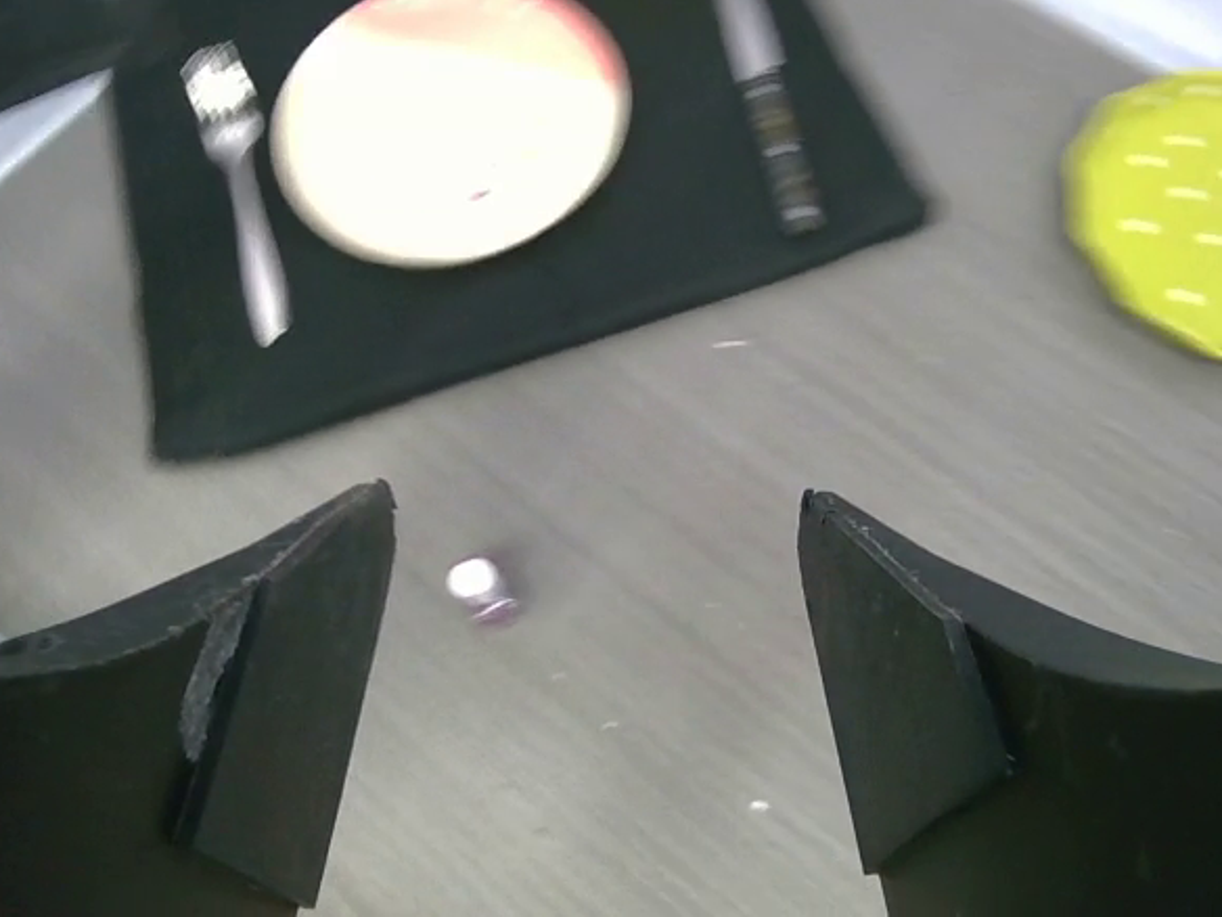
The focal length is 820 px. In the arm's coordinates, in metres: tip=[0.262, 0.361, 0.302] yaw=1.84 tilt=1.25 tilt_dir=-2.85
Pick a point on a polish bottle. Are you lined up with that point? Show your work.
Polish bottle: at (486, 591)
Going straight down, the gripper lands at: (625, 655)
Offset right in the image ≈ -0.061 m
Offset up in the image ≈ 0.022 m
Image right, in the arm's axes = (cos(yaw), sin(yaw)) = (cos(1.84), sin(1.84)) = (-0.266, 0.964)
Image up, in the arm's axes = (-sin(yaw), cos(yaw)) = (-0.964, -0.266)
Move = offset right * image right + offset up * image up = -0.061 * (-0.266, 0.964) + 0.022 * (-0.964, -0.266) = (-0.005, -0.065) m
New position = tip + move = (0.262, 0.361) + (-0.005, -0.065) = (0.257, 0.296) m
Distance to move = sqrt((-0.005)^2 + (-0.065)^2) = 0.065 m
Lined up (within 0.02 m)? 0.065 >= 0.02, so no
